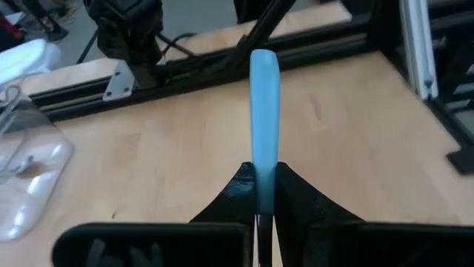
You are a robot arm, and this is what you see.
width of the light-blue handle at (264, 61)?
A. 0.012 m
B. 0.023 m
A.
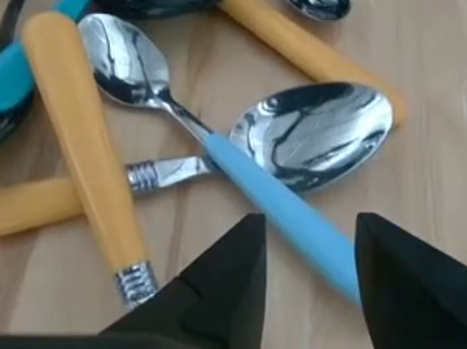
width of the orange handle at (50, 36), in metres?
0.016 m.
